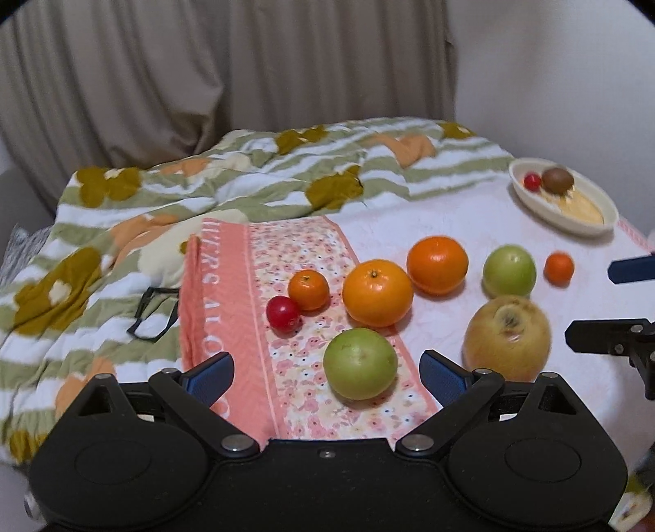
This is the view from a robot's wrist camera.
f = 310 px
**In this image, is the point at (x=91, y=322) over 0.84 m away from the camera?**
No.

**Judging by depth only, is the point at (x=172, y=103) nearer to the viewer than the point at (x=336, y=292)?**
No.

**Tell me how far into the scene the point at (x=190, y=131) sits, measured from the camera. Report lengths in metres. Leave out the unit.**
1.09

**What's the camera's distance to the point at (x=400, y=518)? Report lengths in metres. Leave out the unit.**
0.04

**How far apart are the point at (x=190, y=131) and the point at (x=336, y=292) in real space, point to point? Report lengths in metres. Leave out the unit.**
1.19

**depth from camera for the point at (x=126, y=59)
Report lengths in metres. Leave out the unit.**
0.74

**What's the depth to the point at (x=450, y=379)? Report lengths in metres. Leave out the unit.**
0.11

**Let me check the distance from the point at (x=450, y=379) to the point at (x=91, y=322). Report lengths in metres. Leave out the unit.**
0.74

